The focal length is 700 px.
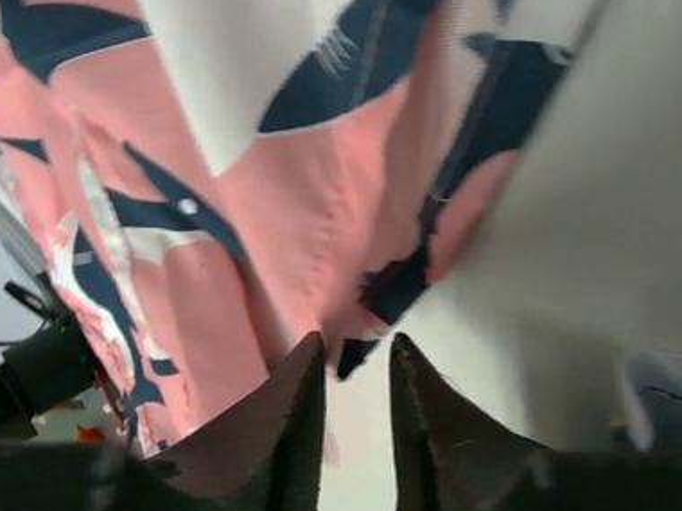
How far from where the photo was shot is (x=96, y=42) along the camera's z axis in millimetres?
182

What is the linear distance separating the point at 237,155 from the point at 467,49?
5.6 centimetres

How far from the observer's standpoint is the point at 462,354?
0.17 metres

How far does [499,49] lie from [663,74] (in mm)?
28

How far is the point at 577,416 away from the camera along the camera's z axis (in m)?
0.14

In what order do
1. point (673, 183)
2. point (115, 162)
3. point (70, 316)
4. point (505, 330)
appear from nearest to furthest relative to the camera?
point (673, 183)
point (505, 330)
point (115, 162)
point (70, 316)

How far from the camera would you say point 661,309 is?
4.50 inches

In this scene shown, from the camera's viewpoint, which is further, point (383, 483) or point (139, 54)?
point (383, 483)

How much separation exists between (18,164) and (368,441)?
0.24 metres

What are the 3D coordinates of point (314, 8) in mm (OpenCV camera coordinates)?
(-5, -46, 127)

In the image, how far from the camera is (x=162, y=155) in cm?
19.3

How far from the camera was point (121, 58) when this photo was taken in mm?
180

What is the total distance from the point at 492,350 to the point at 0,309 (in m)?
0.90

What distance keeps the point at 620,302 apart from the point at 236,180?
8.3cm

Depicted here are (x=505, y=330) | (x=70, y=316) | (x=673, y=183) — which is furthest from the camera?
(x=70, y=316)

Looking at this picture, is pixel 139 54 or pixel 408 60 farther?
pixel 139 54

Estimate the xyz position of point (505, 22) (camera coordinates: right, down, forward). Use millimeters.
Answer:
(26, -38, 111)

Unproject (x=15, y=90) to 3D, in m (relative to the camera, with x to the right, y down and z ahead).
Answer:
(-0.143, -0.073, 0.302)

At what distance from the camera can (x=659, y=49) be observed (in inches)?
3.74

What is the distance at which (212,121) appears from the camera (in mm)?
149

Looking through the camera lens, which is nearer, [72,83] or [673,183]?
[673,183]

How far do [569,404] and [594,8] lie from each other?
0.266 ft

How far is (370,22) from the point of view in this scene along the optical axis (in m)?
0.12
